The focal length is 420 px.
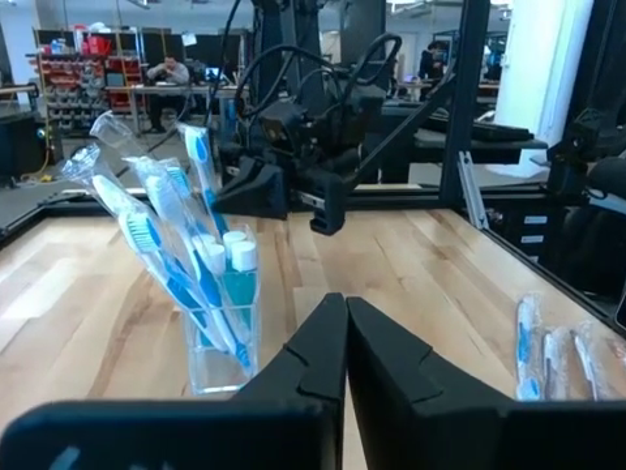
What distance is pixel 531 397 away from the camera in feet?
1.109

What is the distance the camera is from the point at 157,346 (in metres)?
0.390

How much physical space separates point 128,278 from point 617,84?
86.5cm

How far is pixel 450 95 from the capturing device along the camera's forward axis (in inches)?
28.00

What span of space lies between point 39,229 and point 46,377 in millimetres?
371

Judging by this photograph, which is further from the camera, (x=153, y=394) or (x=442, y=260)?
(x=442, y=260)

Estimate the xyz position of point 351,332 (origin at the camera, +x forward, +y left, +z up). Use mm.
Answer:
(87, -8, -20)

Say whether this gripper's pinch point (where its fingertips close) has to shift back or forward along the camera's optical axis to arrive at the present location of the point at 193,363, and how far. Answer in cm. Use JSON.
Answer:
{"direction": "forward", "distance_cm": 24.3}

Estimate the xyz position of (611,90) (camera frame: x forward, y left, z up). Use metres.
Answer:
(0.759, -0.533, 0.258)

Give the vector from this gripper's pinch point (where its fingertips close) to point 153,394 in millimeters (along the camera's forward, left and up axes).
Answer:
(224, 136, -108)

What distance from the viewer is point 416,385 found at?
6.2 cm

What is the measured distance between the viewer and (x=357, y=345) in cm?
8.5

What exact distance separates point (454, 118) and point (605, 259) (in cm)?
90.0

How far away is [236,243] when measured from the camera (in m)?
0.372

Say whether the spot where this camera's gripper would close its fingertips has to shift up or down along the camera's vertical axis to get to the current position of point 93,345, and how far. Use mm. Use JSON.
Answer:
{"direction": "down", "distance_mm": 83}

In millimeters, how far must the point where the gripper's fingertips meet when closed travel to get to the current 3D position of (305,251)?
490

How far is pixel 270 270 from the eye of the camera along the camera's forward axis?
544 millimetres

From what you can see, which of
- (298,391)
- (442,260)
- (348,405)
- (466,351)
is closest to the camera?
(298,391)

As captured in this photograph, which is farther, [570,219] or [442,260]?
[570,219]

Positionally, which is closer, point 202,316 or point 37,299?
point 202,316

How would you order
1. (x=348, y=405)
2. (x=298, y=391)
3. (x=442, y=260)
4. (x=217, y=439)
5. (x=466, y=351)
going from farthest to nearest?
(x=442, y=260) → (x=466, y=351) → (x=348, y=405) → (x=298, y=391) → (x=217, y=439)

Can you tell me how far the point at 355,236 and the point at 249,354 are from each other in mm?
341

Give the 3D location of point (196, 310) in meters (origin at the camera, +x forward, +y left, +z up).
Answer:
(0.312, 0.087, -0.056)

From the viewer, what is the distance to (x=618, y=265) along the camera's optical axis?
127.7cm

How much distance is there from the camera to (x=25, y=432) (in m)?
0.035

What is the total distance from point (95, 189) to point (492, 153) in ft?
3.453

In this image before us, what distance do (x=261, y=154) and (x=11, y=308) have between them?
31.3 cm
